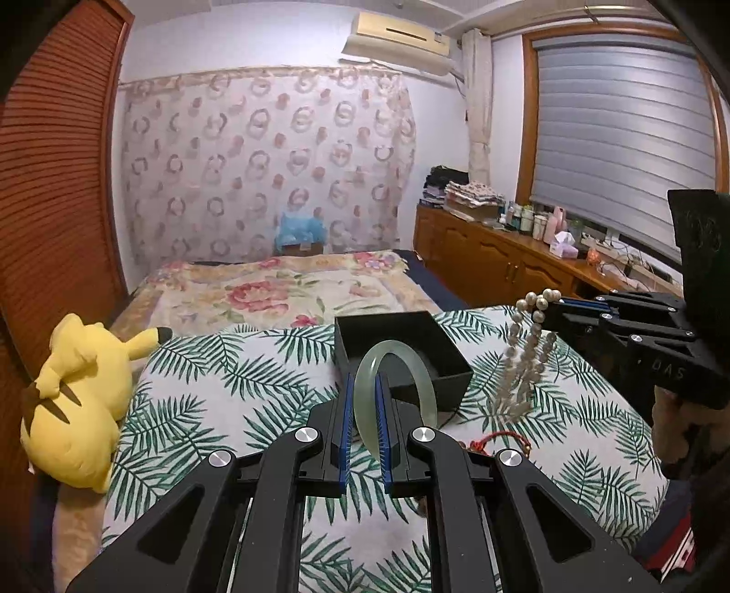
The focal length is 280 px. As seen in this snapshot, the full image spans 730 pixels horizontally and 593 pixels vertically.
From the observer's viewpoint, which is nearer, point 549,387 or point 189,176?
point 549,387

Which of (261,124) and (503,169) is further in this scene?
(503,169)

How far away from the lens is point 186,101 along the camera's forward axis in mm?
1254

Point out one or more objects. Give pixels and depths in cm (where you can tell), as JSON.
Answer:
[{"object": "green bangle", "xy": [396, 383]}, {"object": "bed", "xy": [282, 292], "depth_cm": 114.5}, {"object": "pearl strand", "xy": [524, 360]}]

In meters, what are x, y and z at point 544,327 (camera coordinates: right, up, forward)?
(0.111, -0.010, 0.148)

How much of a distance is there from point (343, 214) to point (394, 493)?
2.187m

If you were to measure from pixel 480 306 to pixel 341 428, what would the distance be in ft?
5.843

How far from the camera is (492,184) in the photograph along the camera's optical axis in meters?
1.898

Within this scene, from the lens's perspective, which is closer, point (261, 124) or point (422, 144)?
point (261, 124)

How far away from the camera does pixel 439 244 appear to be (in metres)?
2.051

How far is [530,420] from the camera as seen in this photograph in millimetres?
279

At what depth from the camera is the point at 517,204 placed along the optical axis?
1.685m

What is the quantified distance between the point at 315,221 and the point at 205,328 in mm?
1402

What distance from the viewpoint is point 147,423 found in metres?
0.226

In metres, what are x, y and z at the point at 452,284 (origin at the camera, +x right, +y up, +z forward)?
(0.638, 0.189, 1.962)

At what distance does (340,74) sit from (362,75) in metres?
0.170

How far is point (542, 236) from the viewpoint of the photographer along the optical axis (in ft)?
4.718

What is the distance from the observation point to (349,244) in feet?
7.241
